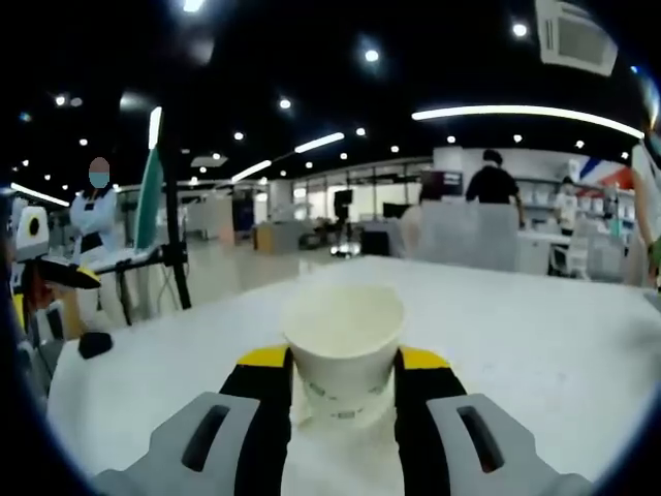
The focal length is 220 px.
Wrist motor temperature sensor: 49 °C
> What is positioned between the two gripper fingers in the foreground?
A pale paper cup.
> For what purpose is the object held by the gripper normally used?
Holding drinks.
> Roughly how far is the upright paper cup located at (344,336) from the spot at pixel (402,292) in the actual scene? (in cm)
About 49 cm apart.
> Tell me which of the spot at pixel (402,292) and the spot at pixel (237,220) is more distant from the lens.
The spot at pixel (237,220), I'd say.
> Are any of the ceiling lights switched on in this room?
Yes, they are.
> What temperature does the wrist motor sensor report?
The wrist motor sensor reports a temperature of 49 °C.
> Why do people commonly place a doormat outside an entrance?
People place a doormat there so that visitors may wipe dirt and moisture from their shoes before entering.
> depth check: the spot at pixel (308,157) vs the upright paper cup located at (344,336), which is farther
Probably the spot at pixel (308,157).
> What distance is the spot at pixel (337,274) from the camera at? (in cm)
The spot at pixel (337,274) sits about 74 cm away.
